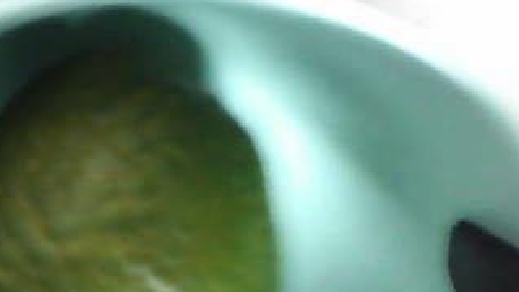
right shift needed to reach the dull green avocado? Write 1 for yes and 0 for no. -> 0
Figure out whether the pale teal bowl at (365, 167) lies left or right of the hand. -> Right
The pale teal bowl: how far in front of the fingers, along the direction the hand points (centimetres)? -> Roughly 2.5 cm
